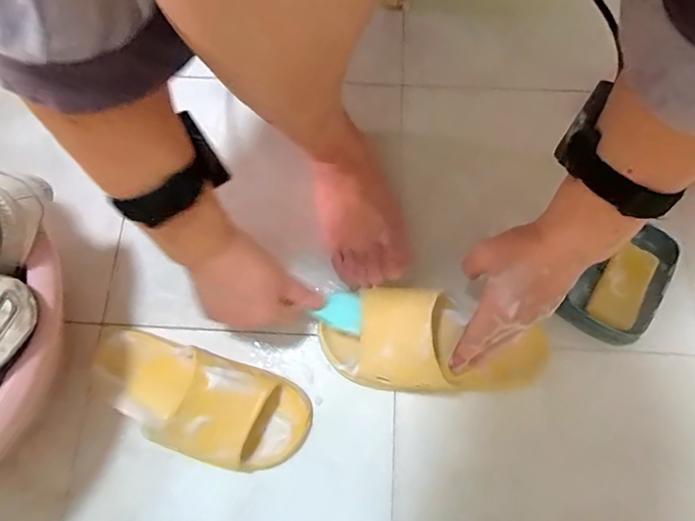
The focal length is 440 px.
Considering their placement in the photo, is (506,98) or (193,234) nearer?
(193,234)

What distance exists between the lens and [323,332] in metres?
0.47

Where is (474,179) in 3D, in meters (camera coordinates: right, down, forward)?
(0.181, -0.115, 0.626)

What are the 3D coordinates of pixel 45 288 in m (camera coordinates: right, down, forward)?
(-0.257, 0.024, 0.372)

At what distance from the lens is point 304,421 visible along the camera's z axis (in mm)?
445

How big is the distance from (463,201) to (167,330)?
0.42 meters

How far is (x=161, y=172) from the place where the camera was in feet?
1.08

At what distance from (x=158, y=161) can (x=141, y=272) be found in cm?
22.3

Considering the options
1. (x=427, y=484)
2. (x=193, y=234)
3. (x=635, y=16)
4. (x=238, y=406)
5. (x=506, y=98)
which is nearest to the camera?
(x=635, y=16)

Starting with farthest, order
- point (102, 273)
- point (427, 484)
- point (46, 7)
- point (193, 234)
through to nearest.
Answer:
point (102, 273) → point (427, 484) → point (193, 234) → point (46, 7)

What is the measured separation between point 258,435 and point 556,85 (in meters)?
0.64

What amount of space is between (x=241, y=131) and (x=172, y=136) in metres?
0.26

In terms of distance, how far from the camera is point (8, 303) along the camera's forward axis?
339mm

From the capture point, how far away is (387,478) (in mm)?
449

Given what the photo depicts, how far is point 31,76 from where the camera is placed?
0.25 meters

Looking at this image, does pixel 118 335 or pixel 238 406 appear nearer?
pixel 238 406

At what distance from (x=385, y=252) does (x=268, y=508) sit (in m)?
0.29

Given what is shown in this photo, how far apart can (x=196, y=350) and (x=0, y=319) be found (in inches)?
6.13

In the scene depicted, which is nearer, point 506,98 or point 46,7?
point 46,7

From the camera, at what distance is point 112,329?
473 mm

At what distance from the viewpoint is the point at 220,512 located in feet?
1.49

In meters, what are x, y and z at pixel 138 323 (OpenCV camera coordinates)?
(-0.230, 0.069, 0.482)

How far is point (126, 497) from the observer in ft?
1.46
